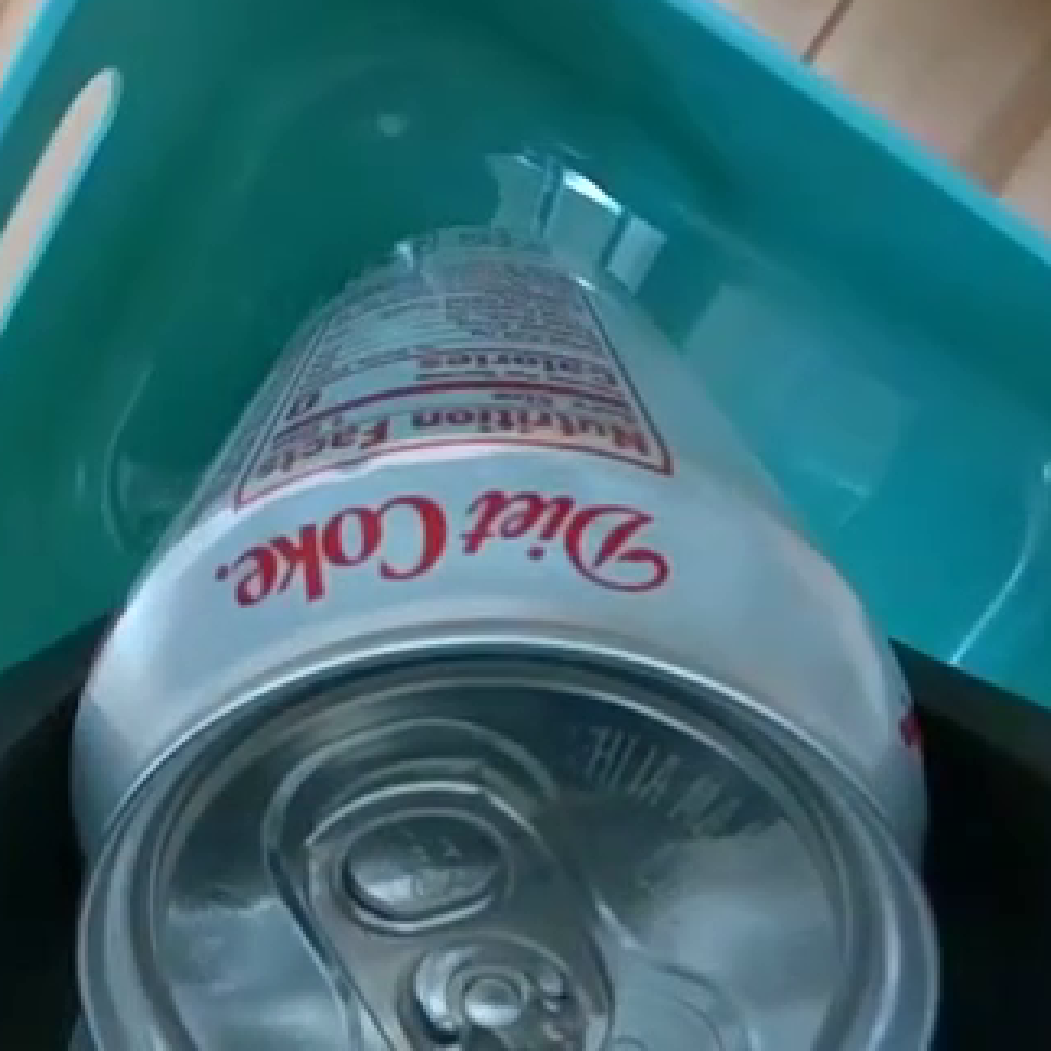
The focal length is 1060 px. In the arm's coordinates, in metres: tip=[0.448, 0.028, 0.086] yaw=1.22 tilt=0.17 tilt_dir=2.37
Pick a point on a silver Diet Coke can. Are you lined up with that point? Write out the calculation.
Silver Diet Coke can: pixel (502, 779)
Where the gripper would land: (474, 660)
Gap right in the picture ≈ -0.005 m, ignoring height (the point only appears right of the landing spot because of the viewpoint)
Gap up in the picture ≈ 0.008 m, ignoring height (the point only appears below the landing spot because of the viewpoint)
Picture right, in the arm's axes = (cos(yaw), sin(yaw)) = (cos(1.22), sin(1.22)) = (0.344, 0.939)
Picture up, in the arm's axes = (-sin(yaw), cos(yaw)) = (-0.939, 0.344)
Move = gap right * picture right + gap up * picture up = -0.005 * (0.344, 0.939) + 0.008 * (-0.939, 0.344) = (-0.009, -0.002) m
Goal = tip + move = (0.448, 0.028) + (-0.009, -0.002) = (0.439, 0.026) m
Distance to move = sqrt((-0.009)^2 + (-0.002)^2) = 0.009 m
Lined up (within 0.02 m)? 0.009 < 0.02, so yes
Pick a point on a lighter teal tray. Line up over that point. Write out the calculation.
Lighter teal tray: pixel (401, 56)
Where the gripper would land: (474, 660)
Gap right in the picture ≈ -0.001 m
Gap up in the picture ≈ 0.073 m
Picture right, in the arm's axes = (cos(yaw), sin(yaw)) = (cos(1.22), sin(1.22)) = (0.344, 0.939)
Picture up, in the arm's axes = (-sin(yaw), cos(yaw)) = (-0.939, 0.344)
Move = gap right * picture right + gap up * picture up = -0.001 * (0.344, 0.939) + 0.073 * (-0.939, 0.344) = (-0.069, 0.024) m
Goal = tip + move = (0.448, 0.028) + (-0.069, 0.024) = (0.379, 0.052) m
Distance to move = sqrt((-0.069)^2 + 0.024^2) = 0.073 m
Lined up already (within 0.02 m)? 0.073 >= 0.02, so no
